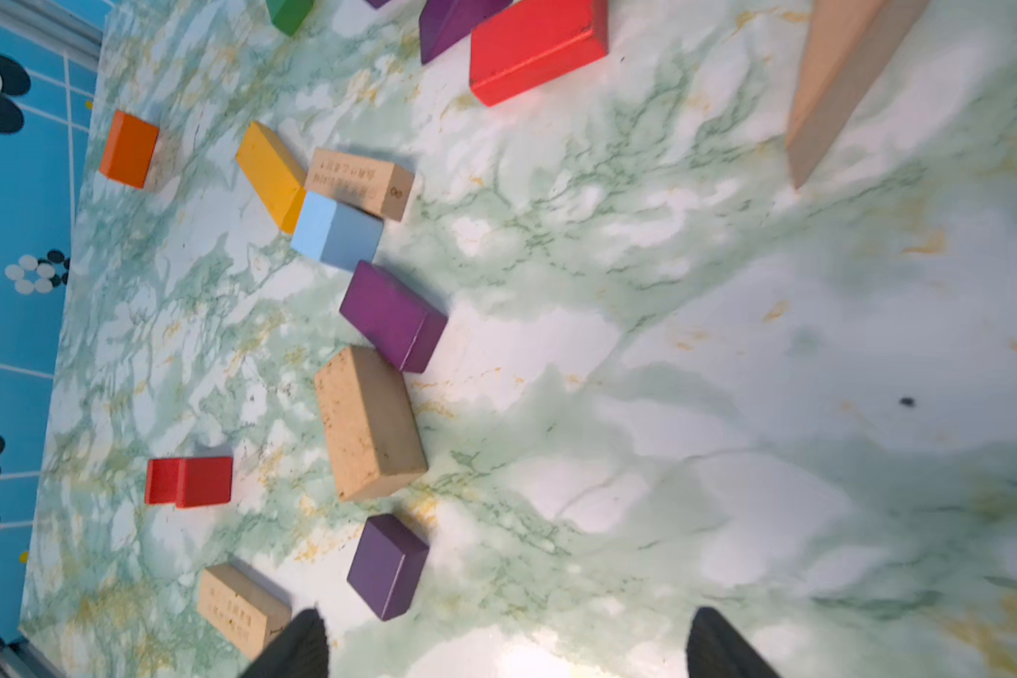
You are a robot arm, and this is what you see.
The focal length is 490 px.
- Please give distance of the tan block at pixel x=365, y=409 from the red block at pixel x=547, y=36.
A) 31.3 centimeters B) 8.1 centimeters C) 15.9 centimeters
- C
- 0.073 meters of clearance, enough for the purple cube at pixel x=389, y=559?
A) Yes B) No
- A
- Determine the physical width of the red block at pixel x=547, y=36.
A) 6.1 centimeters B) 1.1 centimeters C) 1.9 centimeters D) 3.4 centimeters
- D
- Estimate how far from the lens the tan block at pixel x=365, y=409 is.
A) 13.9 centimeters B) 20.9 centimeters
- B
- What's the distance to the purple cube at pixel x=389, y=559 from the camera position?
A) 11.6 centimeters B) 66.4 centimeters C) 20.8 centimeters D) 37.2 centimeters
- C
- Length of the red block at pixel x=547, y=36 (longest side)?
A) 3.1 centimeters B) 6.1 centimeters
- B
